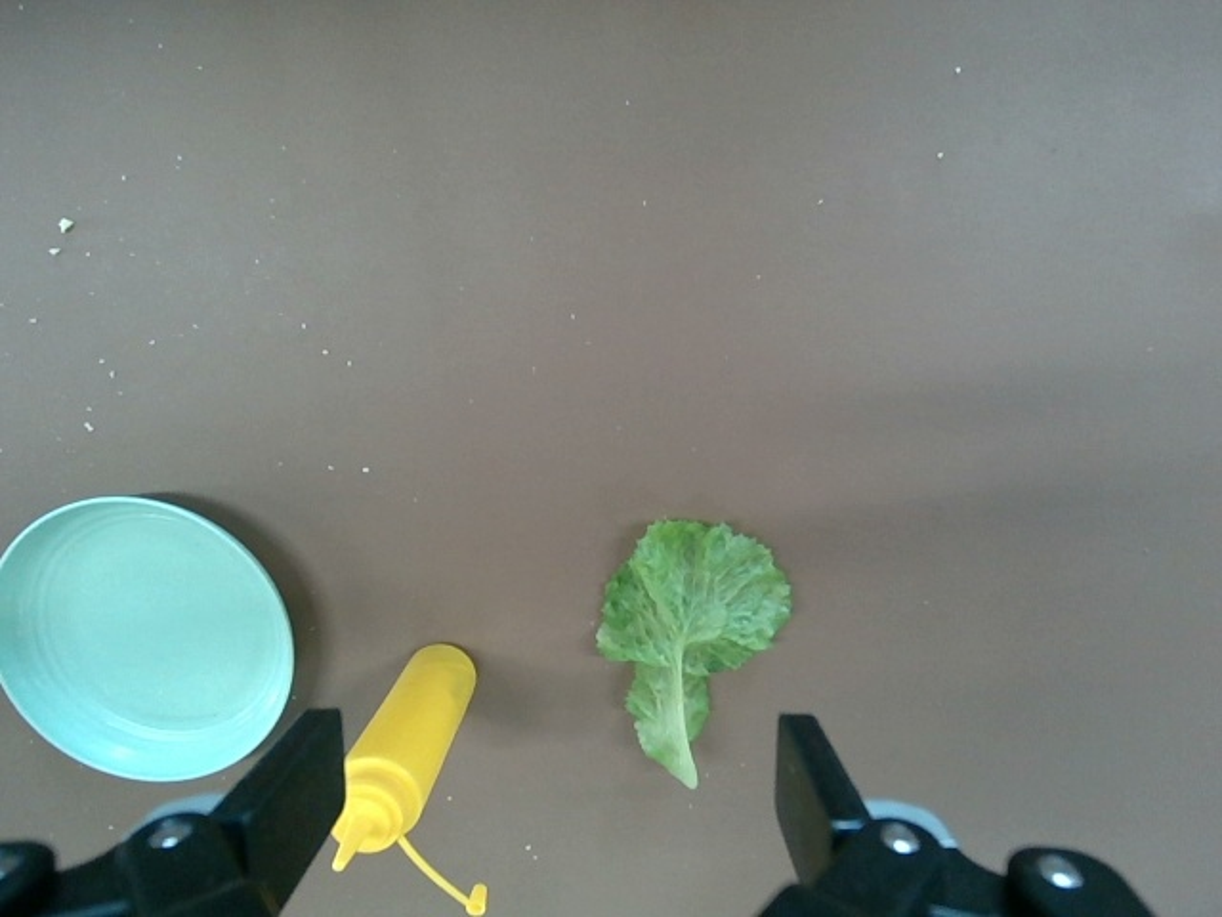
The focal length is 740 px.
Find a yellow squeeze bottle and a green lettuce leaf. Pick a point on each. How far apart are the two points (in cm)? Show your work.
Yellow squeeze bottle: pixel (405, 742), depth ≈ 38.0 cm
Green lettuce leaf: pixel (686, 616), depth ≈ 46.5 cm
Gap across the image ≈ 16.0 cm
Depth gap = 46.5 - 38.0 = 8.5 cm
Straight-line distance = √(gap across the image² + depth gap²) = √(16.0² + 8.5²) = 18.1 cm
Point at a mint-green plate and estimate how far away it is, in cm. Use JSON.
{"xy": [134, 629], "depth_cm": 49.1}
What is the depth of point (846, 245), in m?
0.43
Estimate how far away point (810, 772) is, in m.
0.12
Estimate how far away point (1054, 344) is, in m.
0.44
